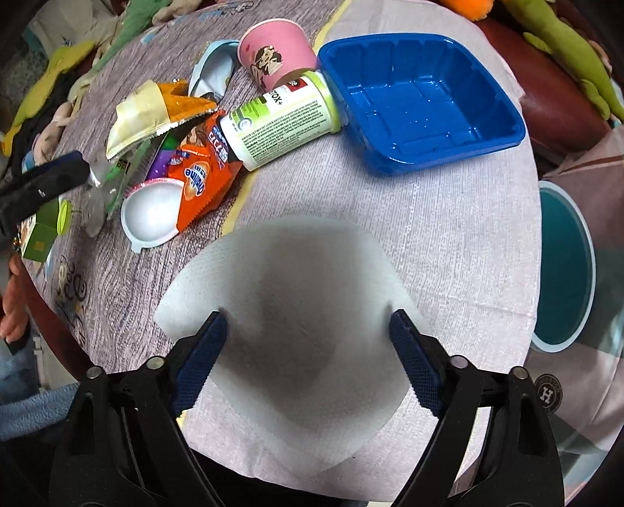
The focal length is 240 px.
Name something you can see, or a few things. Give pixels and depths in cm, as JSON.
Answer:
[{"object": "white tissue", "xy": [288, 351], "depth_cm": 10.5}, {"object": "counter", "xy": [448, 233], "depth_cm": 15.2}]

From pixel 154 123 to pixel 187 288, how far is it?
14.8 cm

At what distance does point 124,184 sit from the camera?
0.154 m

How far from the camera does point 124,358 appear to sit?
0.513ft

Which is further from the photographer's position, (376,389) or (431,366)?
(376,389)

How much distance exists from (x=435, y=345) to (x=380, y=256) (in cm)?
6.1

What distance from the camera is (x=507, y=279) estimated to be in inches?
5.42

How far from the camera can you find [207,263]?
0.118m

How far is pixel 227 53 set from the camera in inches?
7.20

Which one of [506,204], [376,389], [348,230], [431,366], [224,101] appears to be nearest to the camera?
[431,366]

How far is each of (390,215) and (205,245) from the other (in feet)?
0.462

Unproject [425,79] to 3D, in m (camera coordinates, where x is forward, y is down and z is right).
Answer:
(0.169, -0.169, 0.115)

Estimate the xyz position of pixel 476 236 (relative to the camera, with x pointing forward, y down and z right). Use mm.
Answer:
(148, -11, 126)

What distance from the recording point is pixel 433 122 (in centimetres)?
16.7

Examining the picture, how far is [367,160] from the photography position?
6.53 inches

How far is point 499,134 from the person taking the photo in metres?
0.133

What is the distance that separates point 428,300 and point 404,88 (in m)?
0.188

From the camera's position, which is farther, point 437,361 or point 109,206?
point 109,206
